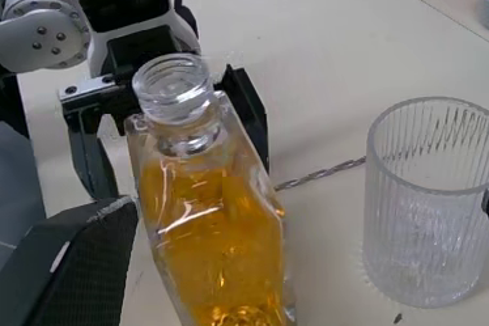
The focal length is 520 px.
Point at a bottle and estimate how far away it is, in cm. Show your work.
Pixel: (213, 215)
Edges: (148, 236), (273, 189)
Apparent size = sqrt((273 - 148)**2 + (236 - 189)**2) = 134 px
Actual size ~ 5.1 cm
Depth = focal length * actual size / apparent size = 520 * 5.1 / 134 = 19.8 cm
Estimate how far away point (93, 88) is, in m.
0.26
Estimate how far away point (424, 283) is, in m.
0.26
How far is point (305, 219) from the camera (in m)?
0.33
